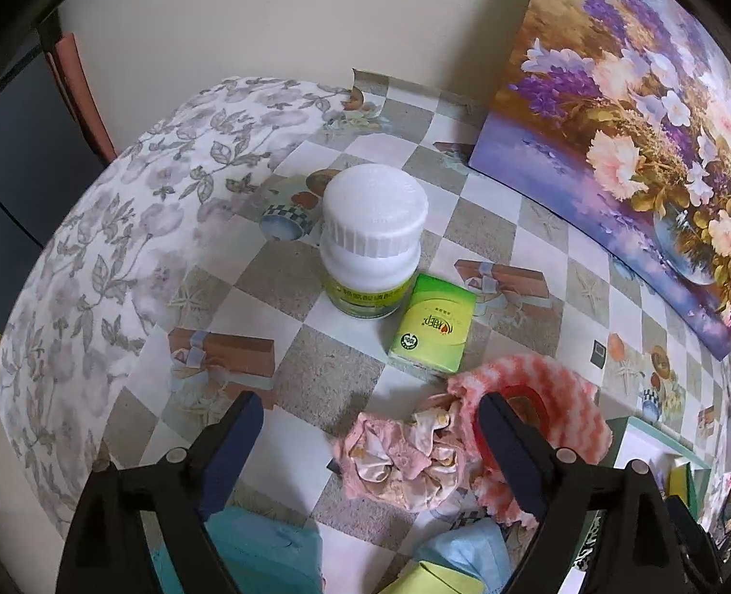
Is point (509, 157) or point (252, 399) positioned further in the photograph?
point (509, 157)

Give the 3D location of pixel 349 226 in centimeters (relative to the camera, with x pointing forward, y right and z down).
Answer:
(12.9, -0.7, -3.1)

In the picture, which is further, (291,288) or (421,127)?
(421,127)

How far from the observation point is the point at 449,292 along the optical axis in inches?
8.14

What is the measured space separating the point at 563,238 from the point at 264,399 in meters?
0.335

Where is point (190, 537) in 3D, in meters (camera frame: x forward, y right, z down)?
(0.038, -0.038, 0.050)

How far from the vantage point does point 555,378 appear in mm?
170

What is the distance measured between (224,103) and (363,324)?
42.2 centimetres

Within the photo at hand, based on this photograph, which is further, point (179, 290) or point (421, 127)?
point (421, 127)

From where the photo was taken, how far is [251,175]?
28.0cm

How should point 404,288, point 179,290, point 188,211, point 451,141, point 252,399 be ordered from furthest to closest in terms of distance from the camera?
point 451,141, point 188,211, point 179,290, point 404,288, point 252,399

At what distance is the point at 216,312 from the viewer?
214 millimetres

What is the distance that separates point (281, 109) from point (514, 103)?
0.298 meters

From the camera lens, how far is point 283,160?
0.291m

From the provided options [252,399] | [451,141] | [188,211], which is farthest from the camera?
[451,141]

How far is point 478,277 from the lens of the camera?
242 mm

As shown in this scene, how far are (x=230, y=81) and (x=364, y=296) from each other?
52.4cm

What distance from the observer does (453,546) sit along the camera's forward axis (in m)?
0.136

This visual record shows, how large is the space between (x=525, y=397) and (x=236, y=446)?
0.176m

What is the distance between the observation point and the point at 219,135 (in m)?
0.315

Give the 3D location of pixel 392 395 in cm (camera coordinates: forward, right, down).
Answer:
(19.7, 1.9, 6.9)

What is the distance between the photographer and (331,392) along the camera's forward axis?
0.640 ft

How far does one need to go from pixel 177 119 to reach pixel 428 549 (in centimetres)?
61.2
